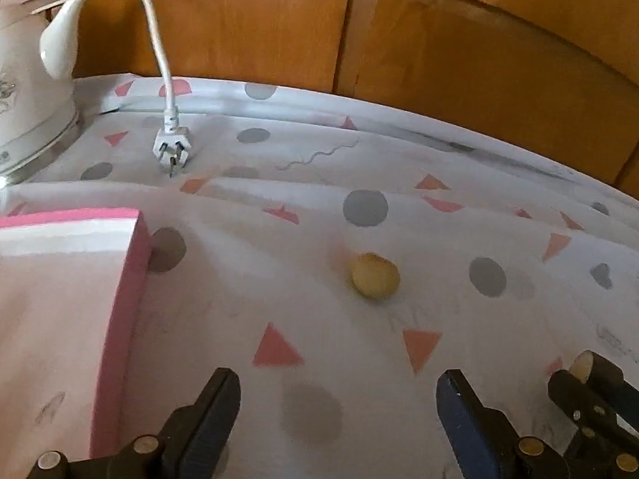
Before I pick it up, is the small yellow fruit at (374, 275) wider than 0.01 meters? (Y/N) Y
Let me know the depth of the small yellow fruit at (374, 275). 19.8 centimeters
